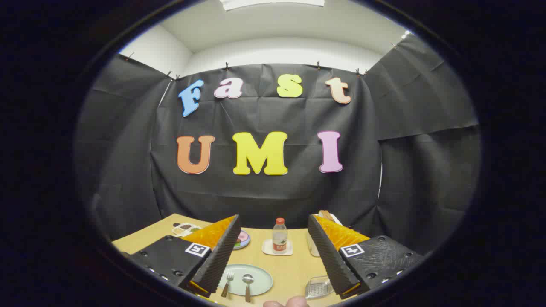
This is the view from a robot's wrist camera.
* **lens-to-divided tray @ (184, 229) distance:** 522mm
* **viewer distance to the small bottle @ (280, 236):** 435mm
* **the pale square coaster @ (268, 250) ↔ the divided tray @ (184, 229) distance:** 487mm
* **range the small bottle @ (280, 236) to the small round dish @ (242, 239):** 257mm
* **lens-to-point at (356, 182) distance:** 801mm
